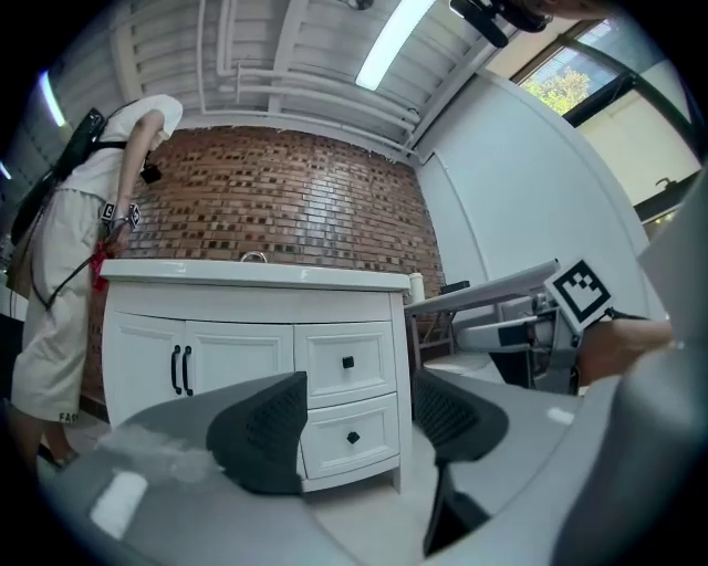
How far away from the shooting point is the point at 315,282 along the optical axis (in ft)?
1.368

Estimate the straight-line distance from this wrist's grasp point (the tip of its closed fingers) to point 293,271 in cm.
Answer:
34.9

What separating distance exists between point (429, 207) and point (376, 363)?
1494 mm

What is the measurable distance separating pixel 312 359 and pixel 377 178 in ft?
4.915

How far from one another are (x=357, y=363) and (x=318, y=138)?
1.822 m

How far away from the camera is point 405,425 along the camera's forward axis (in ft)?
1.376

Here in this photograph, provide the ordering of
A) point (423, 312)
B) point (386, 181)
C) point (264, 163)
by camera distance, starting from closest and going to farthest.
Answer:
point (423, 312), point (264, 163), point (386, 181)

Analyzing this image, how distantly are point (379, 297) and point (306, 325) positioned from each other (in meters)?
0.232

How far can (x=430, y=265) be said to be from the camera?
1.251 m

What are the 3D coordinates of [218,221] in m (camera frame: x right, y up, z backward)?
(-0.826, 0.381, -0.799)

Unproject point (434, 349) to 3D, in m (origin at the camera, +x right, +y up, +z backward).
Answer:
(0.509, -0.426, -0.995)

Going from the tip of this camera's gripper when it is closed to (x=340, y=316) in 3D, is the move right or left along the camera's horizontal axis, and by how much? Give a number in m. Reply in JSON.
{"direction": "left", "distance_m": 0.053}

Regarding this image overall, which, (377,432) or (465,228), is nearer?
(377,432)

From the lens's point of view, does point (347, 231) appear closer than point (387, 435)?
No

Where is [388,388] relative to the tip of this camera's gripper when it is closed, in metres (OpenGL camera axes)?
(0.087, -0.251, -0.330)

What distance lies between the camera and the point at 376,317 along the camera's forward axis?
0.491 meters

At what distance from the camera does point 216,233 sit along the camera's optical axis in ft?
2.559

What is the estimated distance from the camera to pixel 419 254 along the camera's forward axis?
123.9 cm

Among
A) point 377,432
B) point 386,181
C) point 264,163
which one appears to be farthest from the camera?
point 386,181

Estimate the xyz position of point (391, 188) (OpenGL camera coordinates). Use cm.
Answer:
(30.7, 85.8, -134.4)

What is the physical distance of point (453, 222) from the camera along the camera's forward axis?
1.196 metres

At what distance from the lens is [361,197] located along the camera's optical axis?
1195 mm

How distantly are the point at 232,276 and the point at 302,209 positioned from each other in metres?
0.815

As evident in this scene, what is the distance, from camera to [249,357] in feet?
1.134

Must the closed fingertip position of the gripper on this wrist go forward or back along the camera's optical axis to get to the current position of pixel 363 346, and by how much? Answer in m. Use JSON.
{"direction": "forward", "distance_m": 0.344}

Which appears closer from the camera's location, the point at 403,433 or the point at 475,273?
the point at 403,433

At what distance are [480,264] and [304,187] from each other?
1.343m
